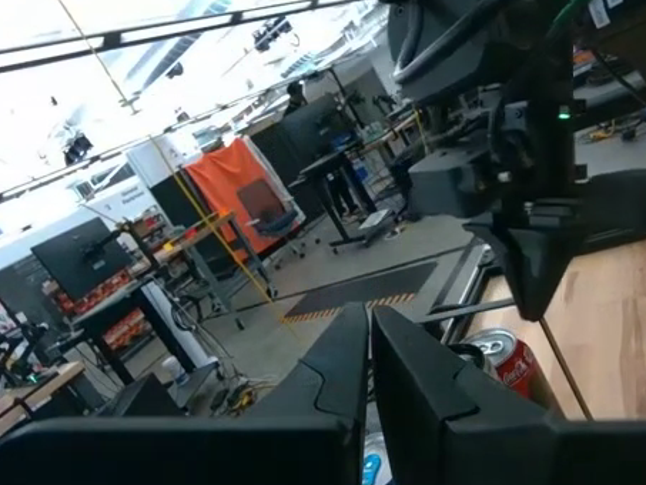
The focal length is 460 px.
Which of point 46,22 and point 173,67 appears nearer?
point 46,22

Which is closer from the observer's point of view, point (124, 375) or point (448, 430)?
point (448, 430)

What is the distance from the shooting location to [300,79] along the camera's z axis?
17.352 feet

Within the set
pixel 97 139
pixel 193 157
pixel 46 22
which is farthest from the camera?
pixel 193 157

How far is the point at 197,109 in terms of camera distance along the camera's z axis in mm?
5089

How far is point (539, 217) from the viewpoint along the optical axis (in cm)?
28.4

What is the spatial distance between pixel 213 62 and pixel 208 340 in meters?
3.029

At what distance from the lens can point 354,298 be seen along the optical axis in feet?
12.003

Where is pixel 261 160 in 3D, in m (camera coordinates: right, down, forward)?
(-0.706, -0.942, 5.326)

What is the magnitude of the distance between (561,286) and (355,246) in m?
4.258

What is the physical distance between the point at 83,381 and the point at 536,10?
3000 millimetres

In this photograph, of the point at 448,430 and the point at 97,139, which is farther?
the point at 97,139

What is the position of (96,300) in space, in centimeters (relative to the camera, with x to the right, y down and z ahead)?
(-156.8, 39.9, 318.9)

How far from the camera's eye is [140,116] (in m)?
4.851

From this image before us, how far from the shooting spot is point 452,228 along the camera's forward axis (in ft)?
12.691

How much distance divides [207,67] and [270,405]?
5.513 m

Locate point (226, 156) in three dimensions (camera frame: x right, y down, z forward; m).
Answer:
(-1.080, -0.960, 5.153)

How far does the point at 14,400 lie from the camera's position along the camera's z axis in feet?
7.908

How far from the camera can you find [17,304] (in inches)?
139.53

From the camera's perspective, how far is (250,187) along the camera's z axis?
5.302 m

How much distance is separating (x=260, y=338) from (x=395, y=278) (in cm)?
126.5

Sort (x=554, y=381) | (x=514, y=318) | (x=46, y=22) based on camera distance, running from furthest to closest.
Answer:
1. (x=46, y=22)
2. (x=514, y=318)
3. (x=554, y=381)

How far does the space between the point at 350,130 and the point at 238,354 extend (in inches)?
101.49
